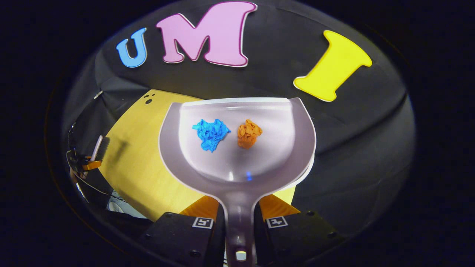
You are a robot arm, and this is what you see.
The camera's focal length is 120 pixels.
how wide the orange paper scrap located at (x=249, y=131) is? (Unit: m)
0.028 m
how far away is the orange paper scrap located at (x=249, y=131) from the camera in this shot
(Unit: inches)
5.9 in
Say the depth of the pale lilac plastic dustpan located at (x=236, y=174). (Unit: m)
0.133 m
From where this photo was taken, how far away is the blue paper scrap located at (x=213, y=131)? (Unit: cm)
15.3 cm
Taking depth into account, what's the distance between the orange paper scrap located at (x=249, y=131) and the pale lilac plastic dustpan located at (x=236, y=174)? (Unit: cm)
6.3 cm
